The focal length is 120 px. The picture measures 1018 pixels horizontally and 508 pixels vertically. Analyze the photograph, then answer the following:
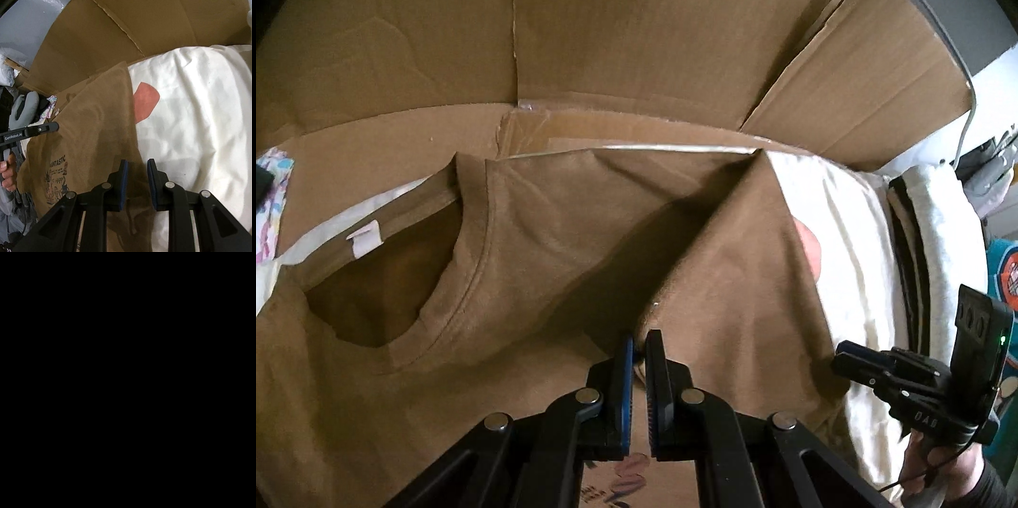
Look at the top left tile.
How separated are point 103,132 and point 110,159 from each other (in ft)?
0.15

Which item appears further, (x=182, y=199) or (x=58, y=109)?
(x=58, y=109)

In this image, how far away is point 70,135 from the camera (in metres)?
0.25

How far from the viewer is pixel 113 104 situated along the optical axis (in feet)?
0.64

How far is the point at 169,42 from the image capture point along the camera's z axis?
17.1 centimetres

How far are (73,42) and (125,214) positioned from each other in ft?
1.20

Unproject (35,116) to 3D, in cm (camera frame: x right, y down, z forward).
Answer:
(-46.1, -5.3, 47.5)

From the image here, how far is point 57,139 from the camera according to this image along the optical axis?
29.3cm

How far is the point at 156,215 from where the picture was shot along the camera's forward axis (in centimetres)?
11.1

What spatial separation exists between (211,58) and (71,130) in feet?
0.98

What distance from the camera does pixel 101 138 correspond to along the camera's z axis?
0.19 metres

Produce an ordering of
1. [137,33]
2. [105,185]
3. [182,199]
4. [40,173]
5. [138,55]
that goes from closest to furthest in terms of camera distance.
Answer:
[182,199]
[105,185]
[137,33]
[138,55]
[40,173]

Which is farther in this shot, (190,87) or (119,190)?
(190,87)

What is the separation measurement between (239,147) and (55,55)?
1.539ft

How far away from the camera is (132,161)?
148 millimetres

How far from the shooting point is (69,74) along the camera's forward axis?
38.1cm

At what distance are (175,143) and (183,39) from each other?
18.1 cm

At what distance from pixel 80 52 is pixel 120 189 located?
32.6cm

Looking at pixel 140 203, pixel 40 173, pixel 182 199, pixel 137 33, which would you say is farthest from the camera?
pixel 40 173

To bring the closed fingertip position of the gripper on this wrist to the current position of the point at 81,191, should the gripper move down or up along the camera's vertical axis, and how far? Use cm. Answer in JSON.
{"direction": "down", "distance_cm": 7.8}

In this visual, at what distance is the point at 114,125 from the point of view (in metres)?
0.18

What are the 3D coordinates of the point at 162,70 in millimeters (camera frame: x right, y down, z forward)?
(57, -91, 174)

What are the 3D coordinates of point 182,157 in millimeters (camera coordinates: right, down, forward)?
(65, 37, 124)

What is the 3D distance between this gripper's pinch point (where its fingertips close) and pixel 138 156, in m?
0.02

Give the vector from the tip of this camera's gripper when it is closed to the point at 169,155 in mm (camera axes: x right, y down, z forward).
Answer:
(38, -5, 6)

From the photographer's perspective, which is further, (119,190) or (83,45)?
(83,45)

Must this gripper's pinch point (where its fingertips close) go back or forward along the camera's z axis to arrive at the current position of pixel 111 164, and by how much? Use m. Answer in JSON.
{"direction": "forward", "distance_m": 0.037}
